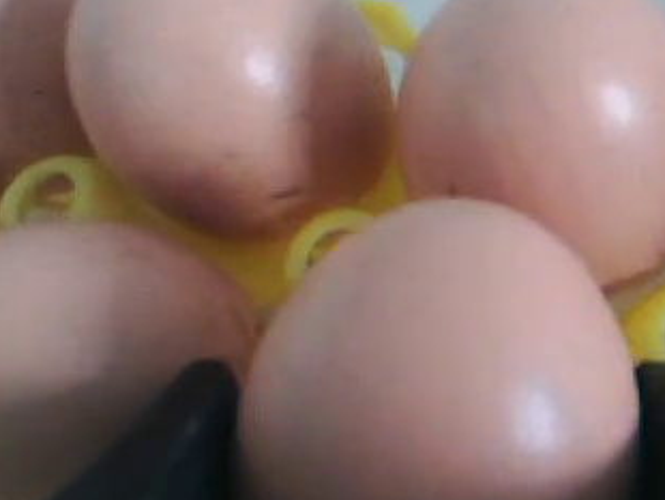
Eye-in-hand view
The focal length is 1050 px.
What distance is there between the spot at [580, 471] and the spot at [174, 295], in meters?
about 0.055 meters
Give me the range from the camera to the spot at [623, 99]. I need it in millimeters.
about 118 millimeters
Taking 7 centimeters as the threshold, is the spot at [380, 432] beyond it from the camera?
yep
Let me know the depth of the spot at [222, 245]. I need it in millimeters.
about 155 millimeters
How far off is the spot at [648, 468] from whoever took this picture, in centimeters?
about 10.4 centimeters
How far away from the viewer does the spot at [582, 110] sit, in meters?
about 0.117 meters
